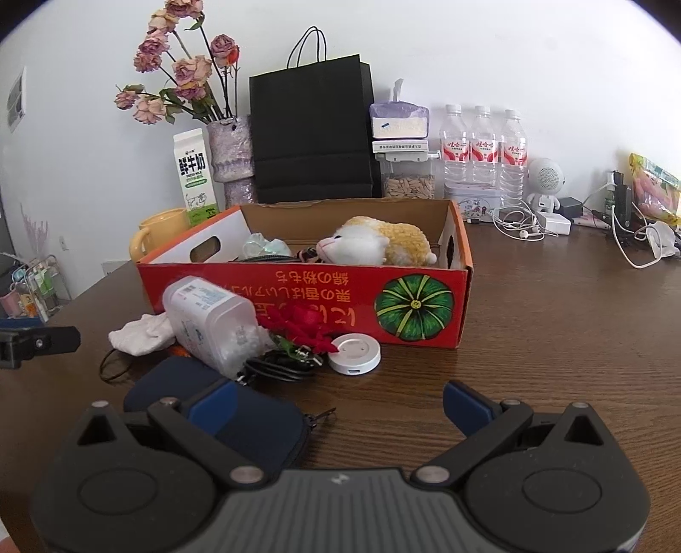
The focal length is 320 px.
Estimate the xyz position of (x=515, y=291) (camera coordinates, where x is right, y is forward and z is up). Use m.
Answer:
(0.192, 0.313, 0.018)

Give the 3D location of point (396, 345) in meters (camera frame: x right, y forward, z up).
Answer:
(0.045, 0.256, -0.031)

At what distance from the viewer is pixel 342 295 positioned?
0.240 metres

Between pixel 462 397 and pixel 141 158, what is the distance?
1.099 meters

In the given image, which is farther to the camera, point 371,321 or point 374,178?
point 374,178

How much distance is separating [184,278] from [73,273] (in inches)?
64.92

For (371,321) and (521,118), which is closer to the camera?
(371,321)

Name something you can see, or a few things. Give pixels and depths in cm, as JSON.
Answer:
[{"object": "plush toy", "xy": [374, 246], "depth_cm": 27.8}, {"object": "red cardboard box", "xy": [319, 305], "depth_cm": 25.1}, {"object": "red flower", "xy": [302, 325], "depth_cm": 21.8}, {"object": "white plastic container", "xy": [208, 323], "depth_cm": 20.0}, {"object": "dark blue pouch", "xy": [255, 420], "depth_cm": 16.7}, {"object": "round white disc", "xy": [355, 354], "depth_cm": 23.6}]

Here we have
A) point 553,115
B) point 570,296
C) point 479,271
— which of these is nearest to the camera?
point 570,296

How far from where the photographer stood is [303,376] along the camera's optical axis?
0.215 meters

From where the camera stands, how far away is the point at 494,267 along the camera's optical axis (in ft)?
1.201

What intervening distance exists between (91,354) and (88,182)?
44.17 inches

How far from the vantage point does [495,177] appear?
0.549m

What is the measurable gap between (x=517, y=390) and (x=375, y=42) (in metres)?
0.697

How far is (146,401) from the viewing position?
175 mm

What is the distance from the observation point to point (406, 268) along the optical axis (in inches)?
8.46

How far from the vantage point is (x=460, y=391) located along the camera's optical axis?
4.37 inches

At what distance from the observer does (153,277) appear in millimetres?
288
